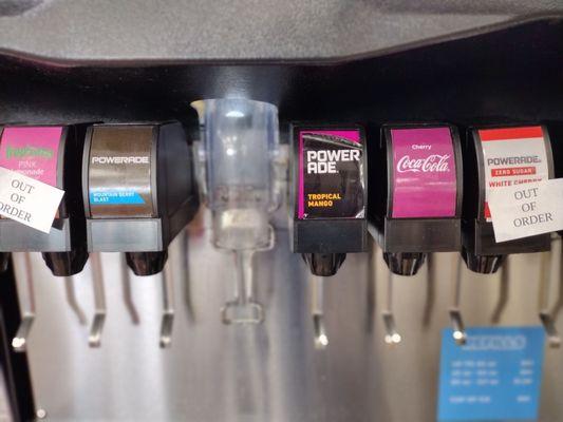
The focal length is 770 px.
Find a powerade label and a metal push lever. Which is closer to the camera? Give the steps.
Powerade label: pixel (512, 157), depth ≈ 60.9 cm
Metal push lever: pixel (545, 303), depth ≈ 80.1 cm
Compare the depths: 60.9 < 80.1
Answer: powerade label
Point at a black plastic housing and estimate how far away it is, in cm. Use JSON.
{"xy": [162, 195], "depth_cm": 62.4}
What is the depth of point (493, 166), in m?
0.61
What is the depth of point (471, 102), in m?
0.69
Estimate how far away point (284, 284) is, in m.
0.80
